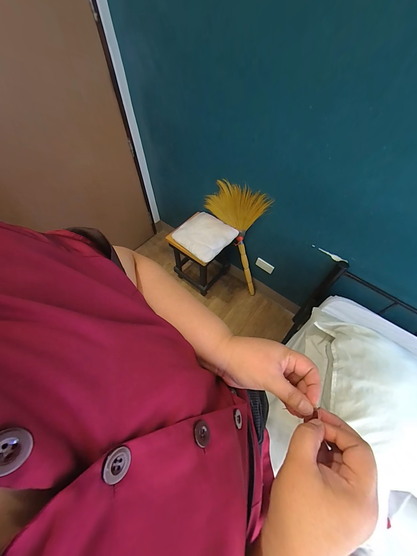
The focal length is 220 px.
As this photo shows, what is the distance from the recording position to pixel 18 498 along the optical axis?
0.373ft

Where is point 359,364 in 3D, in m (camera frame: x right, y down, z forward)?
(0.415, 0.238, 0.594)

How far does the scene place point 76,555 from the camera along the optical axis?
11.0 centimetres

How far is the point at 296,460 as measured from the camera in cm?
20.4

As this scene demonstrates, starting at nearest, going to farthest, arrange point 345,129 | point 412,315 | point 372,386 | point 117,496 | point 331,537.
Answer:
point 117,496
point 331,537
point 372,386
point 345,129
point 412,315

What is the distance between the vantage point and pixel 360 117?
683mm

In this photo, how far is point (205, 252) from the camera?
4.056ft

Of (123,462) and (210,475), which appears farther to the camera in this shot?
(210,475)

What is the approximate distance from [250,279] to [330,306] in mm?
594

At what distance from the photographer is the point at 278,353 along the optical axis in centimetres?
28.0

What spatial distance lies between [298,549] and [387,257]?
103.0cm

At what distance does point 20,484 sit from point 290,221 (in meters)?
1.186

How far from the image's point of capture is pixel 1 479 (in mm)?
101

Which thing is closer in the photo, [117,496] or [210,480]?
[117,496]

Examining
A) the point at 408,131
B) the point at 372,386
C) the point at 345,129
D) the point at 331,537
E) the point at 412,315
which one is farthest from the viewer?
the point at 412,315

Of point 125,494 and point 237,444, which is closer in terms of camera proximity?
point 125,494

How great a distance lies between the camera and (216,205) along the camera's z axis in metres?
1.308

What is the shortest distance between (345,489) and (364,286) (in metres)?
1.062

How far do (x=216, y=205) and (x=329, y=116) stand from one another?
0.690 m

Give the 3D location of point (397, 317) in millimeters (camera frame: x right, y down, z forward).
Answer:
(888, 185, 1014)

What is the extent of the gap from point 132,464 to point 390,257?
1113mm

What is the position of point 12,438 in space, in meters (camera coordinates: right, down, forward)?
(-0.096, 0.079, 0.106)

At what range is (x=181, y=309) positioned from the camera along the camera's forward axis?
12.61 inches
